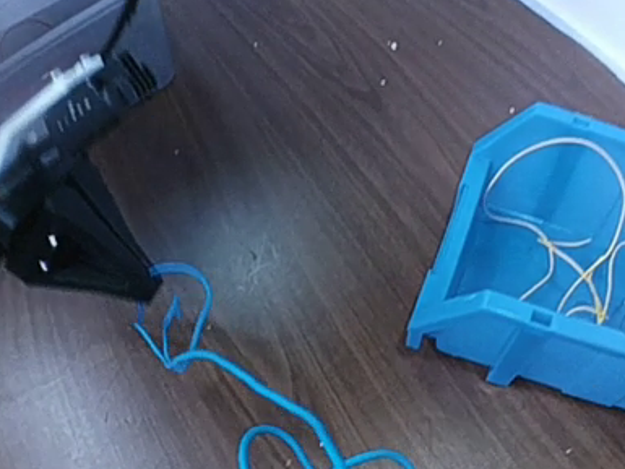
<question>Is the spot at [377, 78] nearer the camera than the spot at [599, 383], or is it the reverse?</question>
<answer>spot at [599, 383]</answer>
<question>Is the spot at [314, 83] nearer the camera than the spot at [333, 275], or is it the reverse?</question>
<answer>spot at [333, 275]</answer>
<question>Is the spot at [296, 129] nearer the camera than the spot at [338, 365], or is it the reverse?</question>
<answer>spot at [338, 365]</answer>
